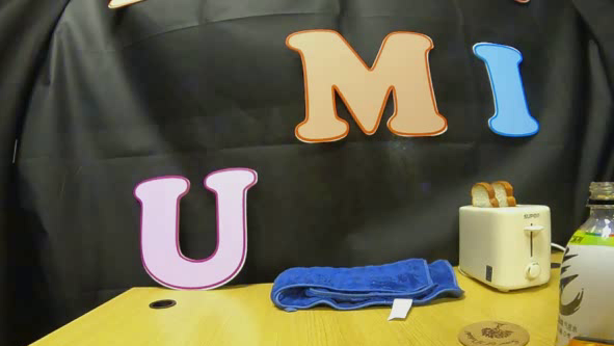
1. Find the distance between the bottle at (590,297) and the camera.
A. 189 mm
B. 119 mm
B
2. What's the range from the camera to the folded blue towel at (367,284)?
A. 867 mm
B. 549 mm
B
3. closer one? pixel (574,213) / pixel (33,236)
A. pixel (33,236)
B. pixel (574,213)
A
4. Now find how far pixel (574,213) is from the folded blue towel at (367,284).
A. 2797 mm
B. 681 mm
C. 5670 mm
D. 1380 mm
B
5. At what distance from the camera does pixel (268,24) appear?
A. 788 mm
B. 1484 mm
A
